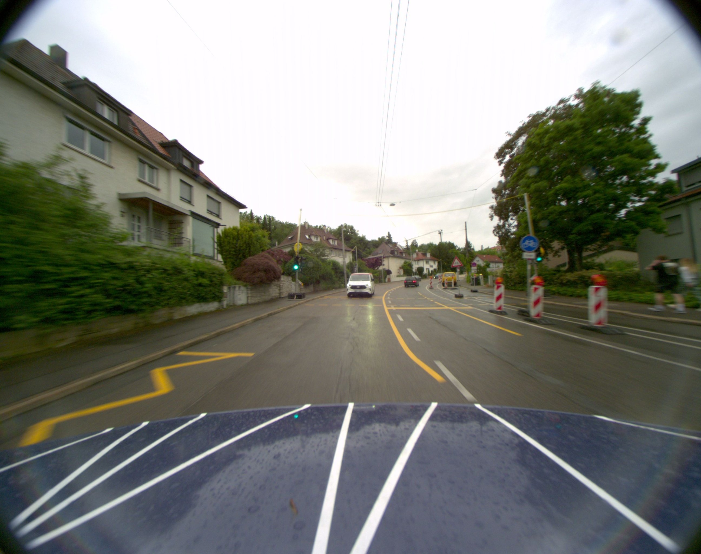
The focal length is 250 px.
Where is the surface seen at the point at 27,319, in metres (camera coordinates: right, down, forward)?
(-6.22, 0.75, 4.72)

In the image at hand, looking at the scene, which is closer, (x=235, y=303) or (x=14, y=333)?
(x=14, y=333)

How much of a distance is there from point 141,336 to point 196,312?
298cm

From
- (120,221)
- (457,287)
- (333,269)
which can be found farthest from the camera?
(333,269)

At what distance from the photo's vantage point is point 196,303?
966 centimetres

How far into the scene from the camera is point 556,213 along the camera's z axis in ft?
43.7

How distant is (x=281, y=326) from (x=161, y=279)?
400 centimetres

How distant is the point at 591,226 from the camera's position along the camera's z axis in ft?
42.3

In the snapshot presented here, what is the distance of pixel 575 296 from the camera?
13.3m

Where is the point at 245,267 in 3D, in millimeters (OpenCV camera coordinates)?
(-6206, -711, 14400)

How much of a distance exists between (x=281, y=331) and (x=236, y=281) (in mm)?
7768

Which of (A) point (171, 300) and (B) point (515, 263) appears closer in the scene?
(A) point (171, 300)

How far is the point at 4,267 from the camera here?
4356mm

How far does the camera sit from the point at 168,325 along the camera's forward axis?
8136 mm

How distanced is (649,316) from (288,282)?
18.9 m

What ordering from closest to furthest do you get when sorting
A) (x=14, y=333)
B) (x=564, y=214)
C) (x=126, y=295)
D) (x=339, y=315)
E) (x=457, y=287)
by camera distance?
(x=14, y=333), (x=126, y=295), (x=339, y=315), (x=564, y=214), (x=457, y=287)

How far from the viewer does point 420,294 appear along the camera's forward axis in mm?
21794

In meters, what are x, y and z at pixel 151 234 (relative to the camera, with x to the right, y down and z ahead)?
(-9.65, -2.17, 11.86)

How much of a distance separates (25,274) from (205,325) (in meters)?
4.06

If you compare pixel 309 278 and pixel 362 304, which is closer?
pixel 362 304

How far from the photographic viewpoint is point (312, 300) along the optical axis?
16948 millimetres

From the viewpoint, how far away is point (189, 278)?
8.91 m

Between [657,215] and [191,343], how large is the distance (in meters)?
22.6
